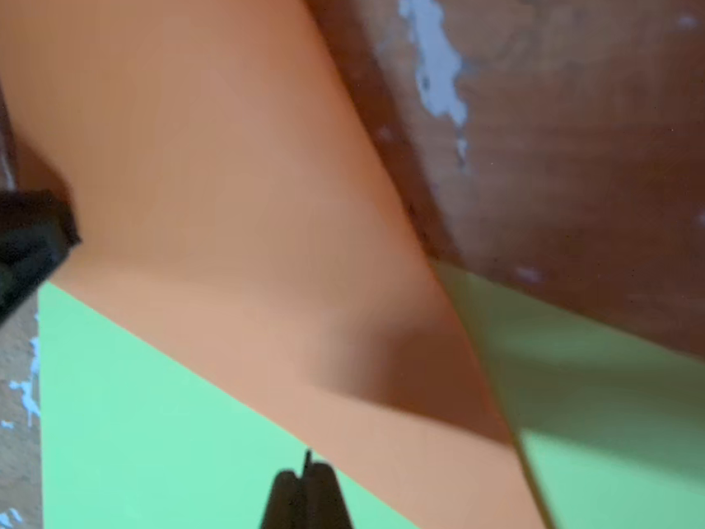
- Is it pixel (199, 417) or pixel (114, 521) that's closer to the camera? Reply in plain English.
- Looks like pixel (199, 417).
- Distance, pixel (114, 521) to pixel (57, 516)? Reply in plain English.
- They're about 0.026 m apart.
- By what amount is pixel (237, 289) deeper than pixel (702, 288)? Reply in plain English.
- Pixel (237, 289) is farther by 0.028 m.
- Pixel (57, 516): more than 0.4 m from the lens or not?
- no
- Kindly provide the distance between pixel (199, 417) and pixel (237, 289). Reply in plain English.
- Straight line: 0.039 m.
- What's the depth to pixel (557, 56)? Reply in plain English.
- Close to 0.080 m.
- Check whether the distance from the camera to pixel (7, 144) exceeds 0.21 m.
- no
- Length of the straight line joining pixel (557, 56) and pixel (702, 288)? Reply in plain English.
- Looks like 0.039 m.
